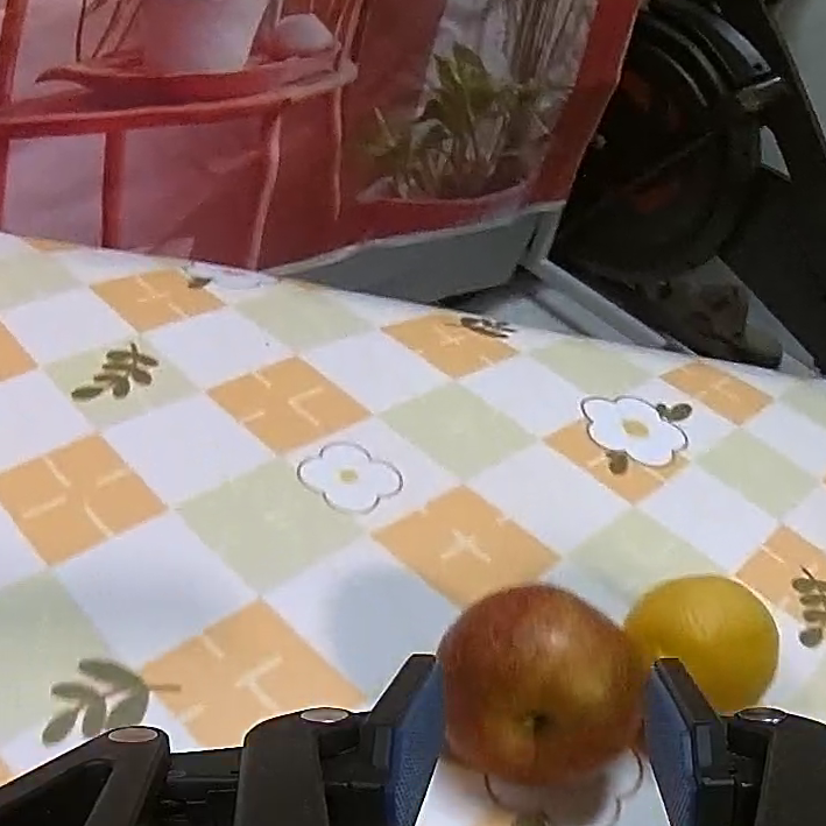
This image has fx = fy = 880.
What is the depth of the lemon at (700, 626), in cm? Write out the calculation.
True span ~ 5.2 cm
Opposite edges: (649, 591), (773, 677)
Apparent span = sqrt((773 - 649)**2 + (677 - 591)**2) = 151 px
Distance = focal length * true span / apparent span = 880 * 5.2 / 151 = 30.3 cm
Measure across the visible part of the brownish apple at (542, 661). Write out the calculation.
True span ~ 6.1 cm
Opposite edges: (536, 585), (552, 783)
Apparent span = sqrt((552 - 536)**2 + (783 - 585)**2) = 199 px
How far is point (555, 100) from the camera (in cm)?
117.5
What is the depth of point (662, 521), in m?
0.397
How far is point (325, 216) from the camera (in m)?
0.995
